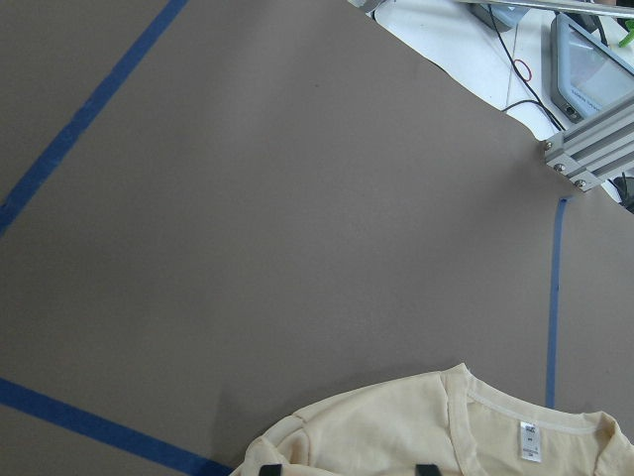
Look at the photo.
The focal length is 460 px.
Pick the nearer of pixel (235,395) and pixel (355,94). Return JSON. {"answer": "pixel (235,395)"}
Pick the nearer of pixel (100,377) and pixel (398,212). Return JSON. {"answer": "pixel (100,377)"}
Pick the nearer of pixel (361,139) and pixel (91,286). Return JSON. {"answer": "pixel (91,286)"}
